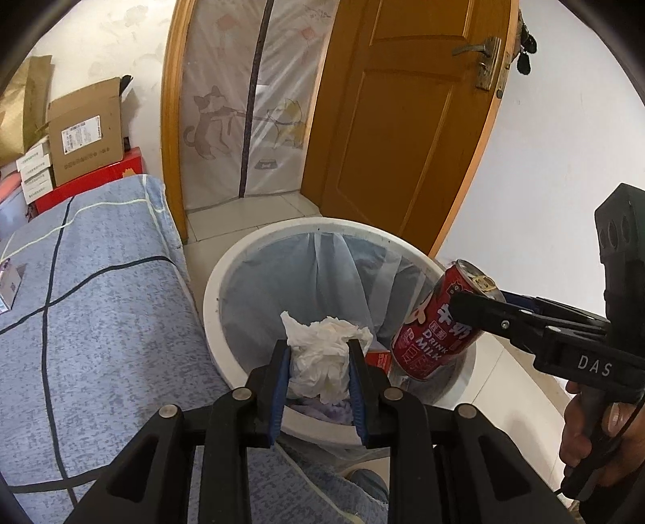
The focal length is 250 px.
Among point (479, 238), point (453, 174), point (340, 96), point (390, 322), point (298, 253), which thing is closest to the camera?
point (298, 253)

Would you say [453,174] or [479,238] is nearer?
[453,174]

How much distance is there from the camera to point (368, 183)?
0.916m

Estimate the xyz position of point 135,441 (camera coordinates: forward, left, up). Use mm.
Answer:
(46, 54, -47)

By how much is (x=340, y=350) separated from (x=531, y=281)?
1049 millimetres

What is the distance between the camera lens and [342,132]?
3.320 feet

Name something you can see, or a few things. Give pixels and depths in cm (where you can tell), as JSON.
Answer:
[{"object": "crumpled white tissue", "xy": [323, 355], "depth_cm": 11.1}, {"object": "blue cloth", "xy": [81, 306]}, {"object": "white trash bin", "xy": [226, 282], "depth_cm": 19.9}, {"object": "orange door", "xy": [403, 121], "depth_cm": 66.0}, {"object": "can", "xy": [435, 331], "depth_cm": 15.1}]

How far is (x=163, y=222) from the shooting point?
0.272 metres

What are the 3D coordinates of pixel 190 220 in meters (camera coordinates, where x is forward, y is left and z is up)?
(1.114, 0.660, 0.311)

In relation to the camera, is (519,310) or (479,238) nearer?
(519,310)

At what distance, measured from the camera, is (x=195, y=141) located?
0.935 meters

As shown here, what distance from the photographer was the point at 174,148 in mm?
691

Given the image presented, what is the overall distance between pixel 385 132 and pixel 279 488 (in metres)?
0.959

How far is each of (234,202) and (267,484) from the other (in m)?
1.422

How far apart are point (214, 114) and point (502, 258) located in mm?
1435

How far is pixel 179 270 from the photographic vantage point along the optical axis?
0.703ft

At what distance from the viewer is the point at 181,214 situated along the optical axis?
0.884 metres

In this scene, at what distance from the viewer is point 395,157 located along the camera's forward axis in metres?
0.743
